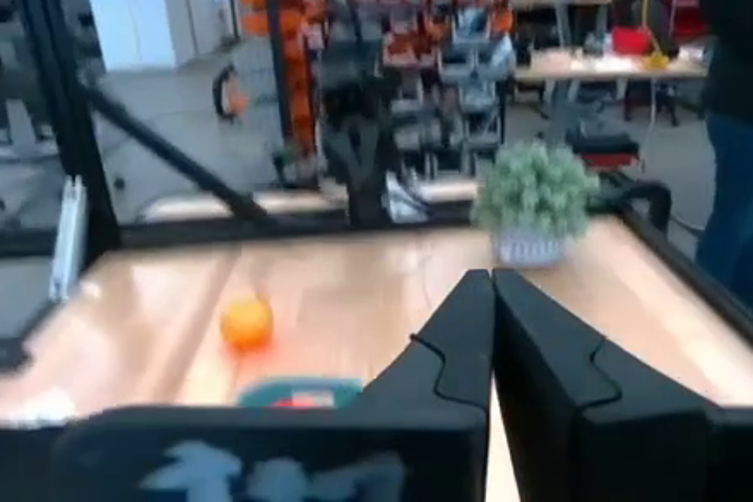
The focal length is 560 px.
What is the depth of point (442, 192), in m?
0.864
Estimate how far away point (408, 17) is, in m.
2.120
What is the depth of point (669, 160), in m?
3.308
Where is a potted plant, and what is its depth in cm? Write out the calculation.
Pixel: (539, 185)
Endpoints: (480, 188), (586, 222)
Size in pixels = √((586 − 480)² + (222 − 188)²) = 111 px
True size ≈ 12.7 cm
Distance = focal length × true size ÷ size in pixels = 560 × 12.7 ÷ 111 = 64.1 cm
